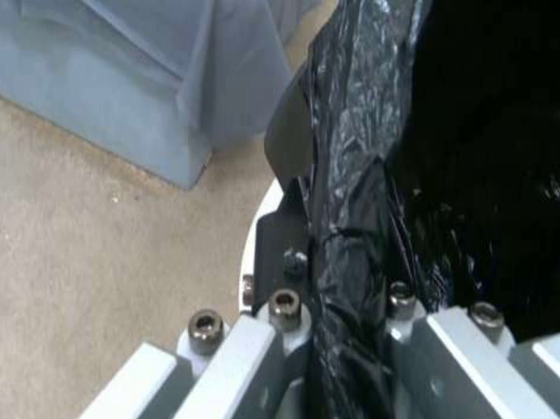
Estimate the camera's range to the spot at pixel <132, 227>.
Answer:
21 in.
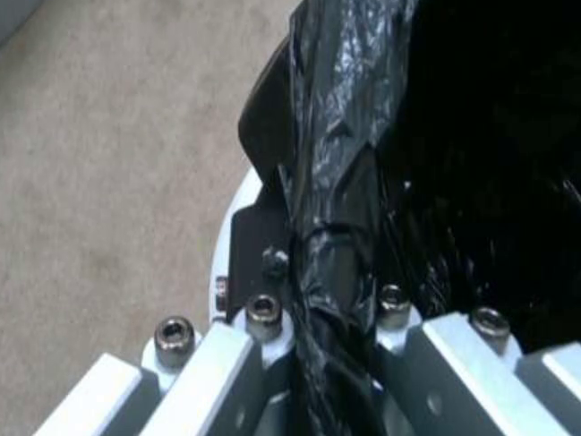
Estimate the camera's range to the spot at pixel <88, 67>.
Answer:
26 in.
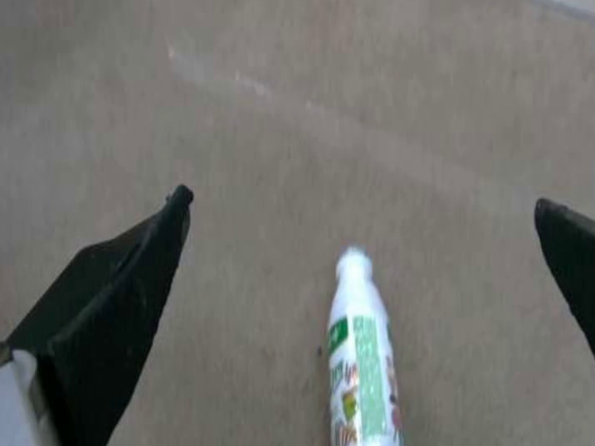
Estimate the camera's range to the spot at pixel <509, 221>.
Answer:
15 in.
